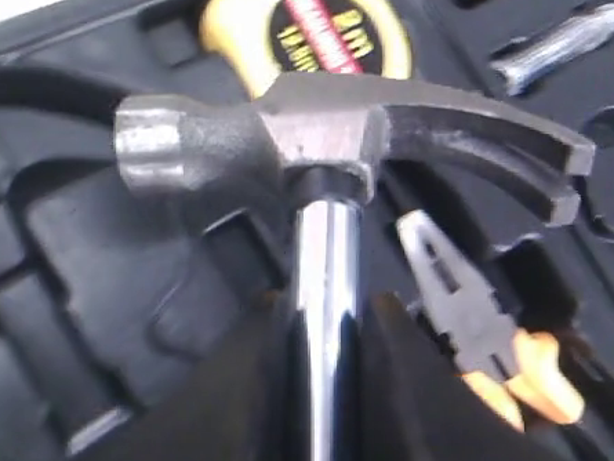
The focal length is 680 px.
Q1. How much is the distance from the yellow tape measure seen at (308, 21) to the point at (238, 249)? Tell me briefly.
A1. 2.9 inches

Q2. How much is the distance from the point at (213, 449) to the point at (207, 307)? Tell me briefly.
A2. 4.8 inches

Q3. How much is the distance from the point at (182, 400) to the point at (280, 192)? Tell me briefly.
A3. 2.1 inches

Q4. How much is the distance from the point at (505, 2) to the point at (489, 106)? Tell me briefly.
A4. 5.2 inches

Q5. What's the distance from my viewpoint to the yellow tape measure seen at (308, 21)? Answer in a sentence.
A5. Its depth is about 8.1 inches.

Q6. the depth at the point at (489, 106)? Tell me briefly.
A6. Somewhere near 5.3 inches.

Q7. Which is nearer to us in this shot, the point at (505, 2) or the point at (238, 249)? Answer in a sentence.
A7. The point at (238, 249) is the nearer one.

